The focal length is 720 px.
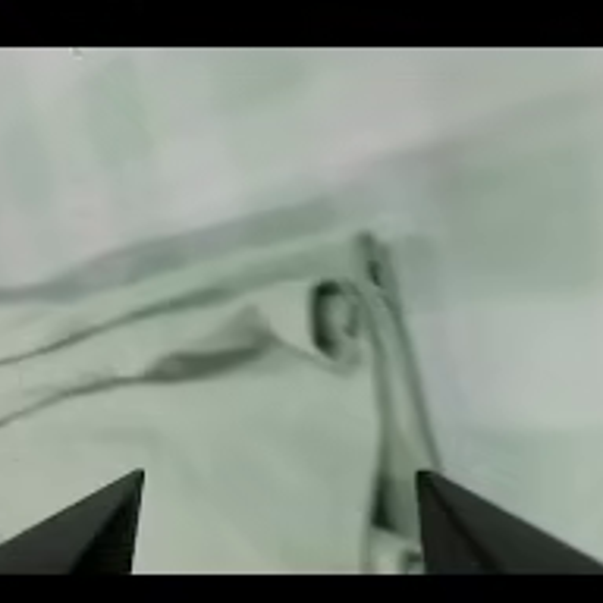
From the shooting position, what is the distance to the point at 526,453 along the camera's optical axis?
218mm

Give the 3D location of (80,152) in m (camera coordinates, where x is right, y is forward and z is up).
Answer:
(-0.097, 0.316, 0.065)

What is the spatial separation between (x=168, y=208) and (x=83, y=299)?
90mm

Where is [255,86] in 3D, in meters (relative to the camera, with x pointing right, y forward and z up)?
(-0.015, 0.239, 0.070)

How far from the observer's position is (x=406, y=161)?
0.21 m

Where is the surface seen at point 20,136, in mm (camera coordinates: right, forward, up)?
(-133, 343, 78)

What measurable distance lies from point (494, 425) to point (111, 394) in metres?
0.21

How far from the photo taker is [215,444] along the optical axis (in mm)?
317

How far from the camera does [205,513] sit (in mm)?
335

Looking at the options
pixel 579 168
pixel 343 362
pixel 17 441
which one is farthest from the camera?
pixel 17 441

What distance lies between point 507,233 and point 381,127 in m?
0.05

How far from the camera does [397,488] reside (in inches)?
10.06

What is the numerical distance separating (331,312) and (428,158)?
67 millimetres

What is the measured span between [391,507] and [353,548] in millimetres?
29

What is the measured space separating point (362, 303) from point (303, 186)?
0.142 ft

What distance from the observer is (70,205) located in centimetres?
33.4

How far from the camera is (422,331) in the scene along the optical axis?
0.23m

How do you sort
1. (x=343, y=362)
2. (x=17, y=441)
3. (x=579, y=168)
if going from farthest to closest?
(x=17, y=441) > (x=343, y=362) > (x=579, y=168)

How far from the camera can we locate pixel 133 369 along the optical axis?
0.34 metres

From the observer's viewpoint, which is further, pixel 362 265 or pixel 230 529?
pixel 230 529

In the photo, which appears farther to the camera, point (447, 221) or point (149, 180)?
point (149, 180)

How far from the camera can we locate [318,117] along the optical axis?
0.747 ft
